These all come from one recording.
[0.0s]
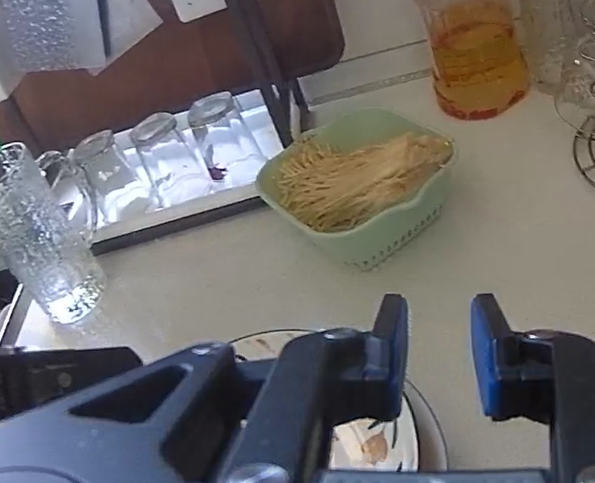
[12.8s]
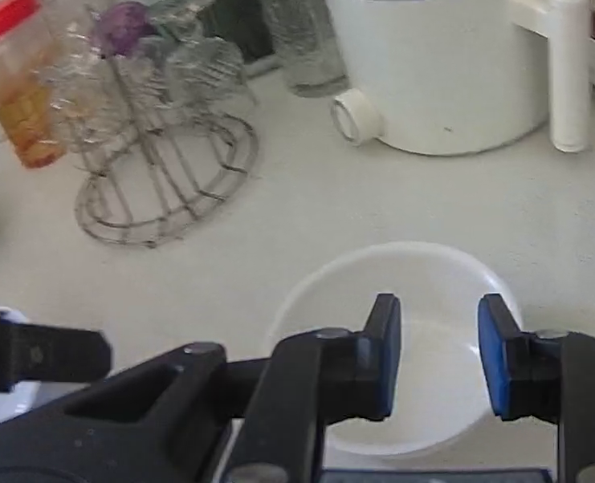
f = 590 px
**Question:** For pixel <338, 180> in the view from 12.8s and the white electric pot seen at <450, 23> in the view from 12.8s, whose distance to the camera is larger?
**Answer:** pixel <338, 180> in the view from 12.8s

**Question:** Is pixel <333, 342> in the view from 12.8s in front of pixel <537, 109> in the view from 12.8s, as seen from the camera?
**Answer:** yes

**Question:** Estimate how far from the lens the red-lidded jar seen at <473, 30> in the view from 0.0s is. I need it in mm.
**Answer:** 504 mm

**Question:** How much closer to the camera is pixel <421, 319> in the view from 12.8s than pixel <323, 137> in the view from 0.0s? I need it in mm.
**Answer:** 202 mm

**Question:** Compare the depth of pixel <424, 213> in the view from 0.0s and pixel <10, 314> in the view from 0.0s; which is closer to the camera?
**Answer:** pixel <424, 213> in the view from 0.0s

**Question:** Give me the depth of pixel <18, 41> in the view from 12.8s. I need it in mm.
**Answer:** 526 mm

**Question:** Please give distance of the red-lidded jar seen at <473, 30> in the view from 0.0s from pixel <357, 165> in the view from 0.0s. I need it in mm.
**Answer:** 191 mm

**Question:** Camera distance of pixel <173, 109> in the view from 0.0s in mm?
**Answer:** 590 mm

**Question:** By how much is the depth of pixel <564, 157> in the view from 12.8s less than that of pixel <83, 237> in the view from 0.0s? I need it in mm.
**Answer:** 167 mm

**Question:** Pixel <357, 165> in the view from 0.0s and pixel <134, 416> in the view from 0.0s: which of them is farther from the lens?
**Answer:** pixel <357, 165> in the view from 0.0s

